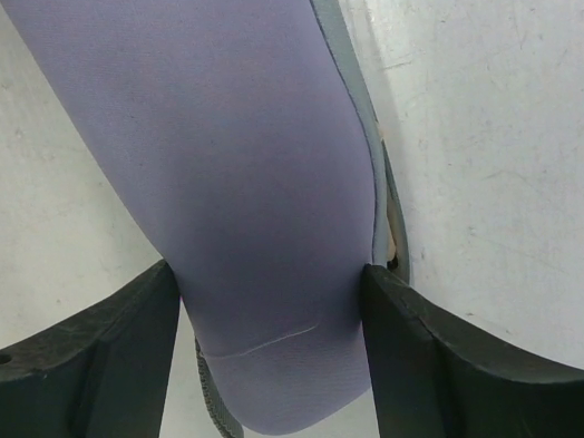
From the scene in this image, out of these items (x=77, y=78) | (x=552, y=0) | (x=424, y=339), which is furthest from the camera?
(x=552, y=0)

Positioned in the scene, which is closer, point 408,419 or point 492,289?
point 408,419

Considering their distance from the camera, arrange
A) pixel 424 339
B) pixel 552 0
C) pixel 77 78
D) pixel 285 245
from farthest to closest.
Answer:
pixel 552 0 → pixel 285 245 → pixel 77 78 → pixel 424 339

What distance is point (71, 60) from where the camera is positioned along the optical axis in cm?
10.8

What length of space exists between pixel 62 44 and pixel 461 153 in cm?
13.1

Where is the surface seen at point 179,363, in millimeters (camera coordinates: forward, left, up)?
(204, 48, -62)

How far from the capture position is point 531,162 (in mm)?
174

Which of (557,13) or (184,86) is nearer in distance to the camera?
(184,86)

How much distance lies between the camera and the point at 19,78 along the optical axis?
16.3 centimetres

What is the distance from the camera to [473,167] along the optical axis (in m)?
0.174

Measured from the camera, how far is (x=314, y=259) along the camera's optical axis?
5.33 inches

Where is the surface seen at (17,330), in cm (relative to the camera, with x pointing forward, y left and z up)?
(19.9, 11.5, -4.7)

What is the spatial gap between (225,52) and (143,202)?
1.69 inches

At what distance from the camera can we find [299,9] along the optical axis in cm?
11.5

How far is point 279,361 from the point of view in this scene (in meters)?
0.147

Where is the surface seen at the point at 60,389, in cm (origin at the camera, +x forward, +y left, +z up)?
(6.5, 3.1, -2.3)

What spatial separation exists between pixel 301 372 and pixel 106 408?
7.8 centimetres

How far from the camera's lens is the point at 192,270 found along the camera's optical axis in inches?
5.20

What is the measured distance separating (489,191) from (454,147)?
0.072 feet

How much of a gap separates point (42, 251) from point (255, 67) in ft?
0.409

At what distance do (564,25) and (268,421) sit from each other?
16.0cm

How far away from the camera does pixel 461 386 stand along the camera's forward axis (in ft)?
0.227

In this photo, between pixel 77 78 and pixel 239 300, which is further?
pixel 239 300
